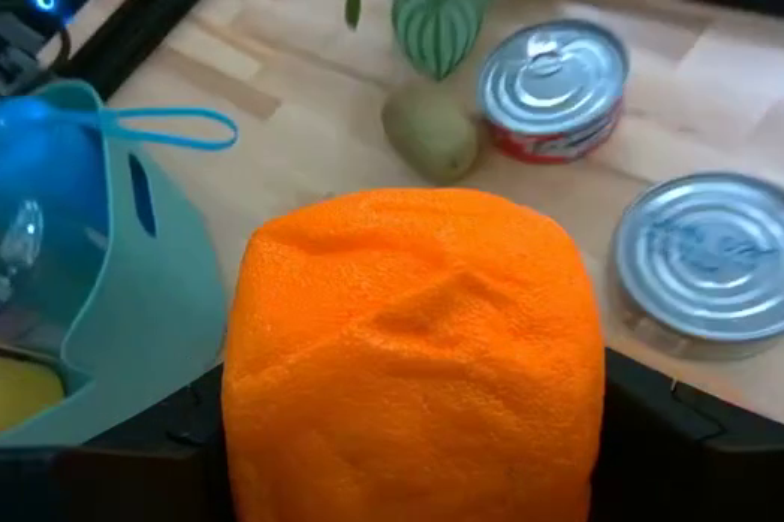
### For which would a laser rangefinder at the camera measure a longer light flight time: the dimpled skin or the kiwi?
The kiwi

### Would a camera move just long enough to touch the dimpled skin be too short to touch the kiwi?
Yes

